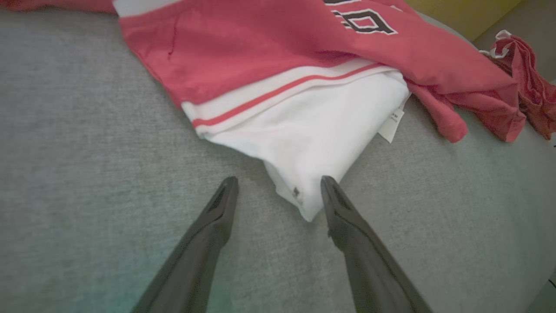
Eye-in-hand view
<question>am i right that the spot at column 364, row 78 is further from camera than the spot at column 84, row 178
True or false?</question>
<answer>True</answer>
<question>Depth estimate for the spot at column 254, row 274, please. Round it. Say it as you would aloud.</question>
<answer>Nine centimetres</answer>
<question>Tell me the distance between the spot at column 119, row 161 and the spot at column 254, row 274. Round it. Say it as you would aloud.</question>
<answer>Seven centimetres</answer>
<question>So which is further, the spot at column 319, row 255 or the spot at column 415, row 124?</question>
<answer>The spot at column 415, row 124</answer>
<question>How far is the spot at column 119, row 161 from where the picture was taken? Round it. Say it as you would aloud.</question>
<answer>Nine centimetres</answer>
